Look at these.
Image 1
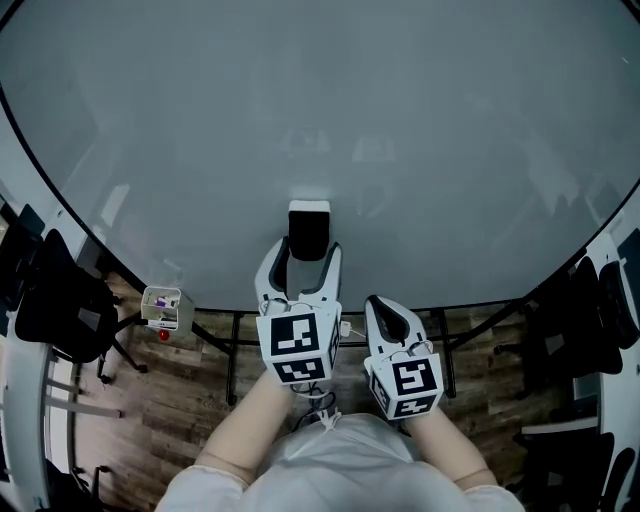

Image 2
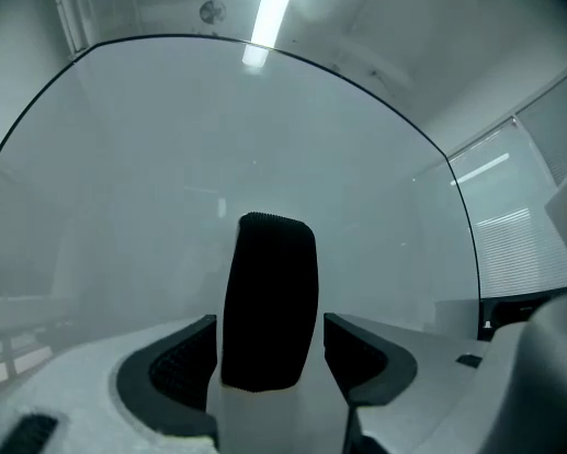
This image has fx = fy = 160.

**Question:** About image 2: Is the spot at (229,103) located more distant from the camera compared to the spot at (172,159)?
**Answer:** yes

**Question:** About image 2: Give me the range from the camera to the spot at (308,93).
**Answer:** around 22.2 centimeters

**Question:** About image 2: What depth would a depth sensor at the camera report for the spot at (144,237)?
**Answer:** around 9.2 centimeters

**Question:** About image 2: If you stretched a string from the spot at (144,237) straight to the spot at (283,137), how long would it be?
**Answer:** around 15.8 centimeters

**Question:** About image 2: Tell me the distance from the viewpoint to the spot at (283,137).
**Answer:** around 16.6 centimeters

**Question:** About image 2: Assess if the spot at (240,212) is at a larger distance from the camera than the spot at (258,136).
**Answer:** no

